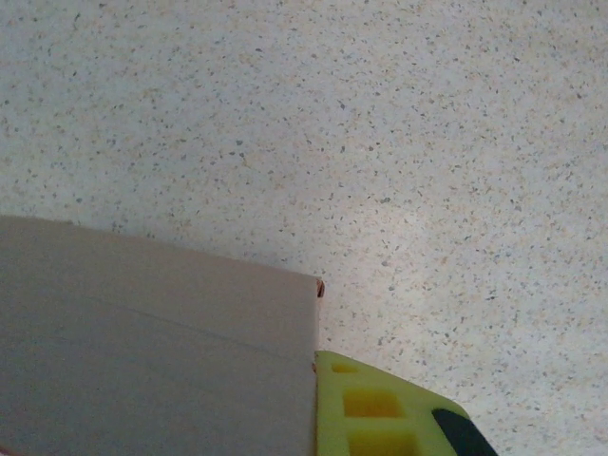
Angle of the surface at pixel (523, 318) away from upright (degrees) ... 90
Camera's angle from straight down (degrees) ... 9
